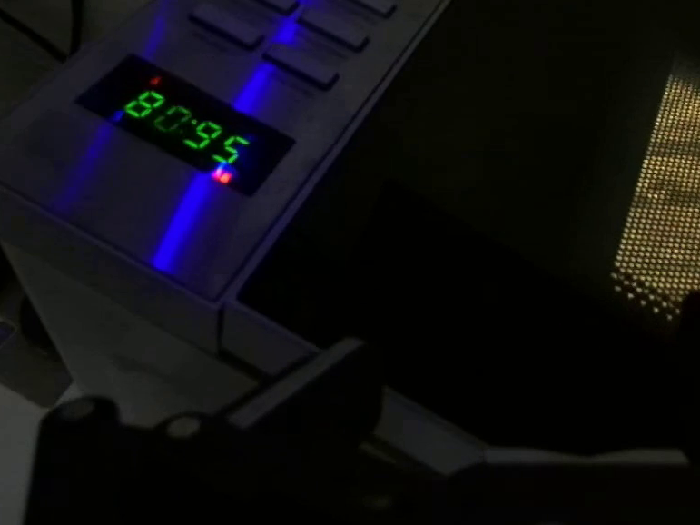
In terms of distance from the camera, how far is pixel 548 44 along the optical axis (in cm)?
22.8

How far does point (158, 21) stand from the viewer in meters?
0.193

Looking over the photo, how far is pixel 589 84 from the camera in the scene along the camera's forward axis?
22.2cm

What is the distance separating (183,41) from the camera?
191mm

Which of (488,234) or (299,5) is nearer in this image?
(488,234)

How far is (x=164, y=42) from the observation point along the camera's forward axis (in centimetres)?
18.9

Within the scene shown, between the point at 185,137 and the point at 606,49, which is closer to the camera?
the point at 185,137

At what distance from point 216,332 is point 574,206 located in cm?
11.4

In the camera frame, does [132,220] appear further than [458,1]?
No

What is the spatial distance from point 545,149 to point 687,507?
5.62 inches

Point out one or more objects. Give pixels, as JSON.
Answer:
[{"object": "door", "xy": [606, 166]}]

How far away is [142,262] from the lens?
0.506ft

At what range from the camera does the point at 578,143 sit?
205 millimetres

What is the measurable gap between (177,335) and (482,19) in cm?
15.8

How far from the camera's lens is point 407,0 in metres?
0.222

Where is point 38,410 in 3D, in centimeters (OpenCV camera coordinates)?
(-21.4, 10.1, 44.4)

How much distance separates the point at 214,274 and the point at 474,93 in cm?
10.9

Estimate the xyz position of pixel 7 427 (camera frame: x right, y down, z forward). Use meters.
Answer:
(-0.230, 0.111, 0.437)
